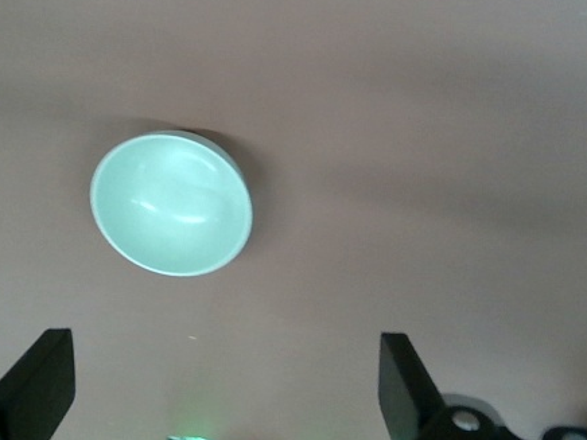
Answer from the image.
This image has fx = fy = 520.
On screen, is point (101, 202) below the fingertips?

No.

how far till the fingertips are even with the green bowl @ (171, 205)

That'd be 12.8 inches.

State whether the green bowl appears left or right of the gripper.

Left, judging by the image.

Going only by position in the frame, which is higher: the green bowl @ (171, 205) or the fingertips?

The green bowl @ (171, 205) is higher in the frame.

